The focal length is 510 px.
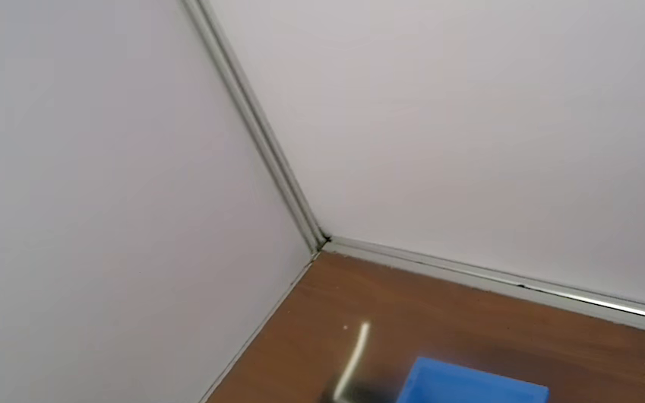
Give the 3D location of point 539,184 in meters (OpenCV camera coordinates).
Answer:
(0.264, -0.017, 0.629)

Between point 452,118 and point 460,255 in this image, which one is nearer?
point 452,118

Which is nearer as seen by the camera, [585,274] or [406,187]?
[585,274]

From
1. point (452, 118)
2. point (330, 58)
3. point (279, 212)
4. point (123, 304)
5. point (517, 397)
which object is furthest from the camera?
point (279, 212)

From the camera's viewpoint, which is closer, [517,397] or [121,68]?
[517,397]

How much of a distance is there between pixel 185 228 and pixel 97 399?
0.906ft

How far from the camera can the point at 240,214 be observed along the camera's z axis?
0.904 meters

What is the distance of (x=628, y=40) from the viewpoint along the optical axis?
0.477 metres

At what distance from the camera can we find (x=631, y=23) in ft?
1.534

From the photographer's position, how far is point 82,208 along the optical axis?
27.68 inches

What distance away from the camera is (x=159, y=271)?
0.798 metres

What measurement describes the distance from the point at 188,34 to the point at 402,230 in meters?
0.437

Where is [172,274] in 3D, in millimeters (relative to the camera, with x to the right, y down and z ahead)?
(-241, 113, 815)

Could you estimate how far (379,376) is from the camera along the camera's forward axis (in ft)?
2.477

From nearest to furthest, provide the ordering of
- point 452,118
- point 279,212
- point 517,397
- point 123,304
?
point 517,397
point 452,118
point 123,304
point 279,212

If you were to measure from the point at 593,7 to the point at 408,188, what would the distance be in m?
0.345

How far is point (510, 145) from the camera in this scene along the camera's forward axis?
0.619 meters

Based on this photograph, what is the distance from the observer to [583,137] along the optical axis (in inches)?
21.96

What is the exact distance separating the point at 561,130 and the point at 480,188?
0.460ft

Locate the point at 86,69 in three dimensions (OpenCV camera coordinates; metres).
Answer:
(-0.310, -0.159, 0.687)

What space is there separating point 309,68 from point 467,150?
0.244 metres

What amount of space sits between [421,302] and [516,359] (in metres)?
0.183

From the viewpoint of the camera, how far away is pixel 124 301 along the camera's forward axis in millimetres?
762
